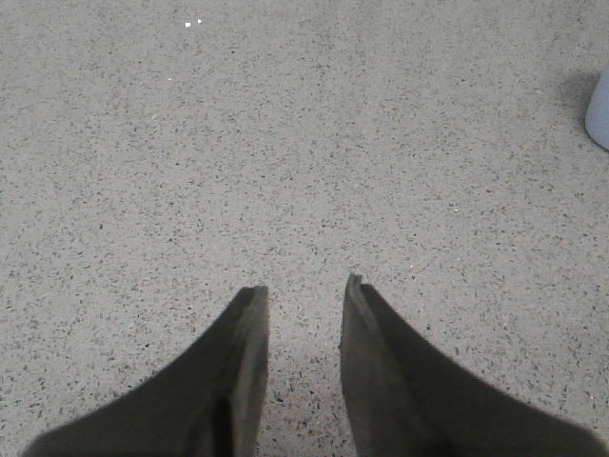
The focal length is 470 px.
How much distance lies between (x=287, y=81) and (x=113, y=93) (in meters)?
0.144

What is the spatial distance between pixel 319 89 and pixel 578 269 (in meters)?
0.235

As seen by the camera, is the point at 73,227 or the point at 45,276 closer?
the point at 45,276

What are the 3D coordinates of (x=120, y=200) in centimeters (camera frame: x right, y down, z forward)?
(-12.9, -0.5, 32.7)

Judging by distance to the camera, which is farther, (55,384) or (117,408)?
(55,384)

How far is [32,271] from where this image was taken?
296 mm

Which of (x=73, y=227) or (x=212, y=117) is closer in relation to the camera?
(x=73, y=227)

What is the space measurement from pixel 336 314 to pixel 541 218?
0.532 ft

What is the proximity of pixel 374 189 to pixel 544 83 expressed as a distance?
19.4 cm

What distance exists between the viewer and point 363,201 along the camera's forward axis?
332 millimetres

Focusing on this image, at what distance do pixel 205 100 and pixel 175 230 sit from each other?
125 mm

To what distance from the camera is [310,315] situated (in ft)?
0.931

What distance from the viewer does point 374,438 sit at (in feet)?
0.281

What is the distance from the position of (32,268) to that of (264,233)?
14.7 centimetres

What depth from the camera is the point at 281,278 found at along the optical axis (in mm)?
297

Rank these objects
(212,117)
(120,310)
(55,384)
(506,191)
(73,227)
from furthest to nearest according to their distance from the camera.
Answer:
(212,117) > (506,191) > (73,227) > (120,310) > (55,384)

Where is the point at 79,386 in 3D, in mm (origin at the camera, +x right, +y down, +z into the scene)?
(-124, 98, 258)

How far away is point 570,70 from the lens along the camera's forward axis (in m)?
0.416

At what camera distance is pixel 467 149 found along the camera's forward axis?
36.1 centimetres

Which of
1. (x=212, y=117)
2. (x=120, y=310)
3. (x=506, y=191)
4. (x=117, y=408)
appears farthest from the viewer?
(x=212, y=117)

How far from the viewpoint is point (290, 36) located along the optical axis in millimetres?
434

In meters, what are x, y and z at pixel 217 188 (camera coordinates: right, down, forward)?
(-0.063, -0.014, 0.335)

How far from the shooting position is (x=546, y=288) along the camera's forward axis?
298 millimetres
